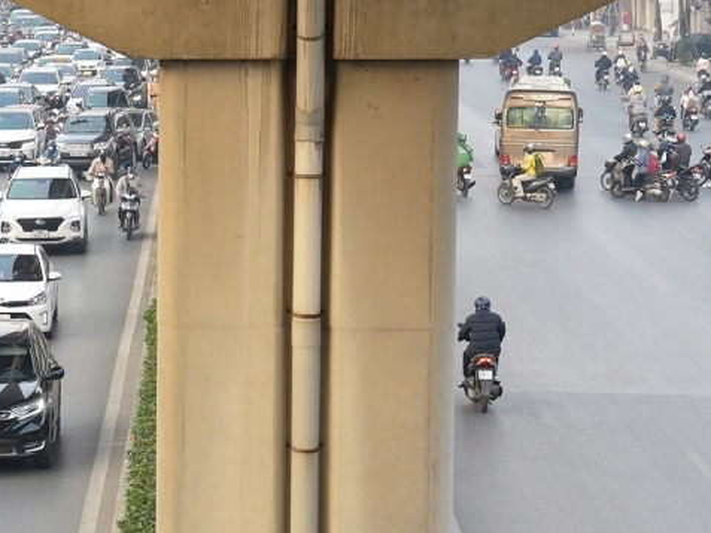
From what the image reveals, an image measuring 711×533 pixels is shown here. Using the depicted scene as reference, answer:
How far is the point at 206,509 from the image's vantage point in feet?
36.4

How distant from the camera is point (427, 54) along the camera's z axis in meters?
11.0

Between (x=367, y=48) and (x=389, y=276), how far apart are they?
1174 mm

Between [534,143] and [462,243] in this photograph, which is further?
[534,143]

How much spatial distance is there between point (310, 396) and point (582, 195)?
37857mm

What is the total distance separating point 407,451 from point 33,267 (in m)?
19.0

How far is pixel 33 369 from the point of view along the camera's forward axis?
22083mm

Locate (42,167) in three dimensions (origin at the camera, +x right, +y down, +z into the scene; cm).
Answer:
(-568, -180, 3875)

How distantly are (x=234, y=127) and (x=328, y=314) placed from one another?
1.09 m

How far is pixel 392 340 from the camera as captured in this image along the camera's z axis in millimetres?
11108

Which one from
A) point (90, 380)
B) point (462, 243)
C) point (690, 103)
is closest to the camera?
point (90, 380)

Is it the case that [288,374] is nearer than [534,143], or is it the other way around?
[288,374]

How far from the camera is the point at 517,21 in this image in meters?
10.9

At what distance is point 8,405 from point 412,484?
10905 mm

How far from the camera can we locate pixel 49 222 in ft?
122

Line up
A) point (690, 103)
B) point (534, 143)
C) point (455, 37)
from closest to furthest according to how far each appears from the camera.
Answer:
point (455, 37)
point (534, 143)
point (690, 103)

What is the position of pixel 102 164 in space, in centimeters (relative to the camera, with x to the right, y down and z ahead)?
(-516, -208, 4359)

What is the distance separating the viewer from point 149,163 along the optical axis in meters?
51.4

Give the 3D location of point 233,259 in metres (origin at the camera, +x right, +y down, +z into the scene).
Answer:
(-0.63, -0.03, 11.08)

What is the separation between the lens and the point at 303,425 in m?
11.0

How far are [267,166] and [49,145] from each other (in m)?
39.4

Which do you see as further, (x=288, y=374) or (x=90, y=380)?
(x=90, y=380)

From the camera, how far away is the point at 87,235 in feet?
125
